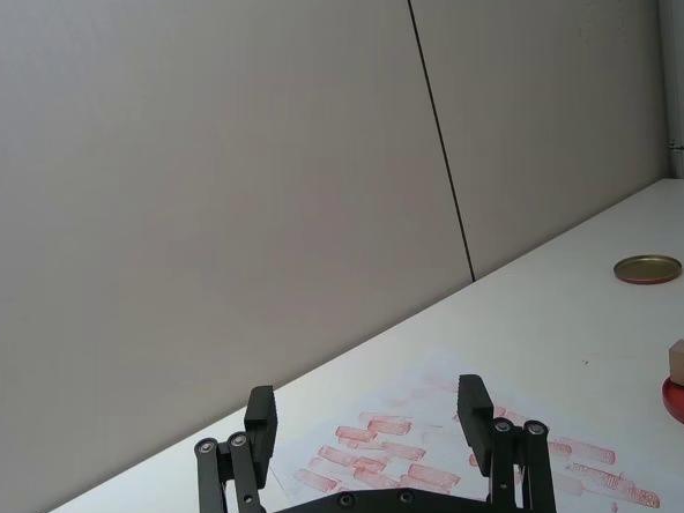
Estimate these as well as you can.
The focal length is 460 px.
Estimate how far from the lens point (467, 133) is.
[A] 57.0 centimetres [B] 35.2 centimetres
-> [A] 57.0 centimetres
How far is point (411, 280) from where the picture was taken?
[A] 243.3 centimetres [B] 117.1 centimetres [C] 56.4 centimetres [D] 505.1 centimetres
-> [C] 56.4 centimetres
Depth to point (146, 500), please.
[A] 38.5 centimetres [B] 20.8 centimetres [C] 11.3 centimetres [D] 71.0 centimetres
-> [A] 38.5 centimetres
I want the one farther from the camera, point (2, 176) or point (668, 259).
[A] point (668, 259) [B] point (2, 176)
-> [A] point (668, 259)
